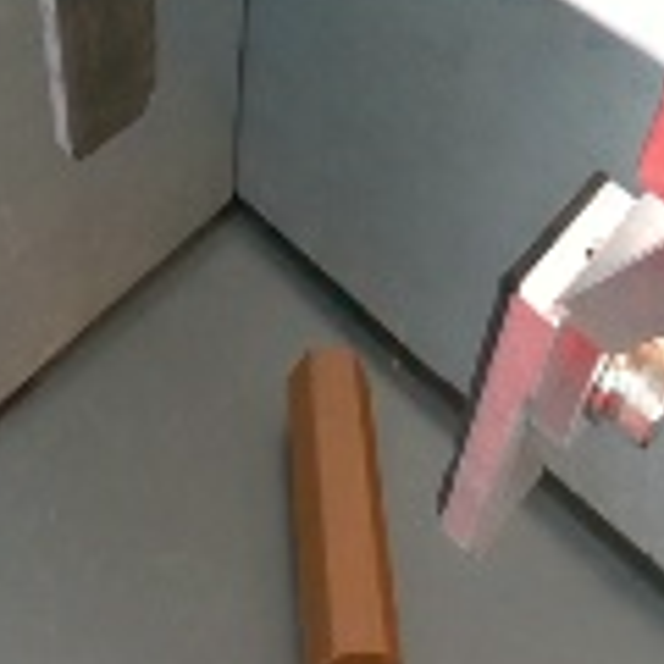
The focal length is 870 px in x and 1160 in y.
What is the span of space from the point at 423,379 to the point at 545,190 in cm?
7.4

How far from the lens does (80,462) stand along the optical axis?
336 mm

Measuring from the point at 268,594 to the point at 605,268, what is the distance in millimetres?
232

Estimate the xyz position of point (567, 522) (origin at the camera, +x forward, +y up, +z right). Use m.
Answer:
(0.348, -0.057, 0.091)

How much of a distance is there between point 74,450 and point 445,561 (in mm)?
149

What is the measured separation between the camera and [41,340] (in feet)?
1.146

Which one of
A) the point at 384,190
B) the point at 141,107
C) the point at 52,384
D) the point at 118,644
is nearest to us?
the point at 141,107

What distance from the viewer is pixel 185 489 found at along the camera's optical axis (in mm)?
335

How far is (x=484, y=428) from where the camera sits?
122 millimetres

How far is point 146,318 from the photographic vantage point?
14.94 inches

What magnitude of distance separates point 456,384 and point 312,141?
0.106 m

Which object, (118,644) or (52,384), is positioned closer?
(118,644)

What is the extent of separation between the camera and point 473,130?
0.371 m

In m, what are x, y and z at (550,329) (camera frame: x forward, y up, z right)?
(0.107, 0.000, 0.026)

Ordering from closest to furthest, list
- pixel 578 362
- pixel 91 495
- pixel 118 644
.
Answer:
1. pixel 578 362
2. pixel 118 644
3. pixel 91 495

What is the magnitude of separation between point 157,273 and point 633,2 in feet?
1.091

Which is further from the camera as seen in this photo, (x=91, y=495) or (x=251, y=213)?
(x=251, y=213)

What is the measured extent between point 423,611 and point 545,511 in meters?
0.062

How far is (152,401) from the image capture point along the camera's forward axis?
35.6 cm

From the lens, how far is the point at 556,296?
109 mm

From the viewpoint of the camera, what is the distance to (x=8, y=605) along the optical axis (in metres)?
0.300

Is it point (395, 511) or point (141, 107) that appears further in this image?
point (395, 511)

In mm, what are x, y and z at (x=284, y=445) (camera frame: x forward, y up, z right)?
(352, -35, -19)
